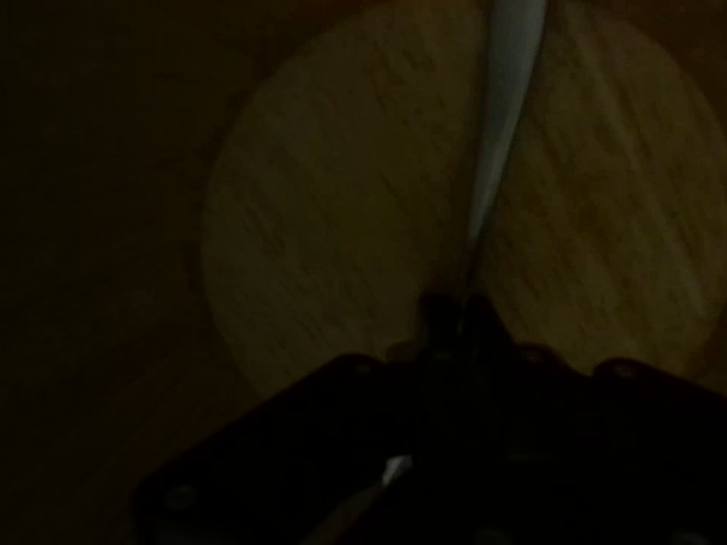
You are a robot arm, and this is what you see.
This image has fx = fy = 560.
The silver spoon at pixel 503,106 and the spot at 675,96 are four centimetres apart.
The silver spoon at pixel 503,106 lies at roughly fourteen centimetres from the camera.
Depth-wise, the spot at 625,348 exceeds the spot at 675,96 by three centimetres.
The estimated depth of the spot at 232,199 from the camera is sixteen centimetres.
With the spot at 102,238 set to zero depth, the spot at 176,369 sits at four centimetres.
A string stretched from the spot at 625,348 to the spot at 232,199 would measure thirteen centimetres.
